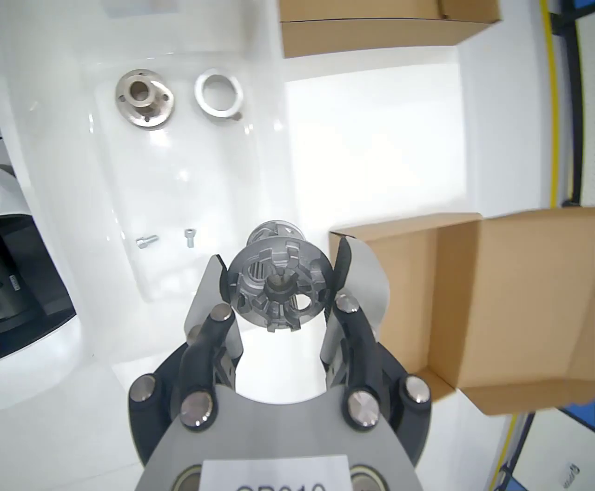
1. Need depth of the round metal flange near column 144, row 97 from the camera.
About 218 mm.
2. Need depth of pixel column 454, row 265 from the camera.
About 345 mm.
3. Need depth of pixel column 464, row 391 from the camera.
About 372 mm.
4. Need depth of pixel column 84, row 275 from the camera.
About 247 mm.
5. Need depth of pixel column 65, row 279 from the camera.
About 243 mm.
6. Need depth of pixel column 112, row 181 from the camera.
About 235 mm.
